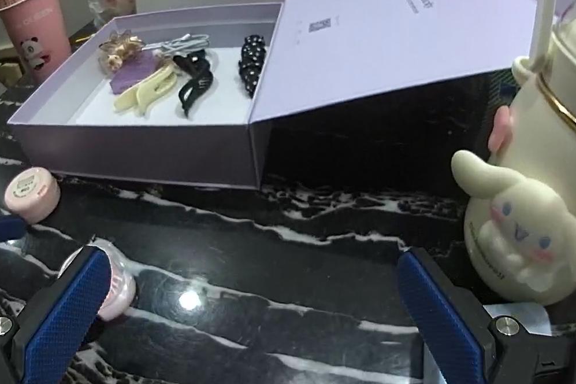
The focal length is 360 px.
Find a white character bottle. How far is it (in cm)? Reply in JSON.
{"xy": [528, 255], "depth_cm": 11.0}
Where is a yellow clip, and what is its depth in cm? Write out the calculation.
Position in the image: (156, 85)
Edges: (120, 112), (176, 74)
Span in pixels = √((176 - 120)² + (112 - 74)²) = 68 px
Physical span ≈ 6.9 cm
Distance from the camera = focal length × physical span / span in pixels = 360 × 6.9 / 68 = 36.5 cm
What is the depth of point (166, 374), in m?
0.157
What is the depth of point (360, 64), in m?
0.206
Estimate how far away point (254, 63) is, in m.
0.336
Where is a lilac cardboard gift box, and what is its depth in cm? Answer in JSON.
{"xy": [458, 17], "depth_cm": 20.4}
